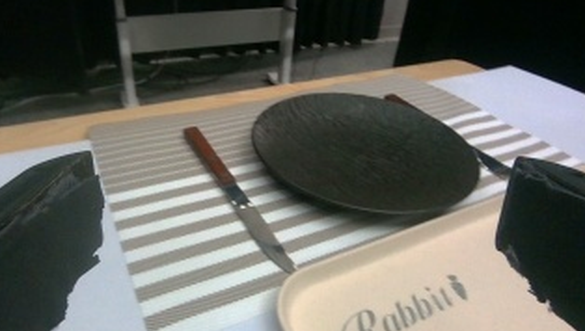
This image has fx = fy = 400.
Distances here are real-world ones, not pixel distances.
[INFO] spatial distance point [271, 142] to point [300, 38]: 223 centimetres
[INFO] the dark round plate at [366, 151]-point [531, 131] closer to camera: the dark round plate at [366, 151]
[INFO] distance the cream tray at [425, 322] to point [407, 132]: 22 centimetres
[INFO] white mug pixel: not visible
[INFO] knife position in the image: [239, 198]
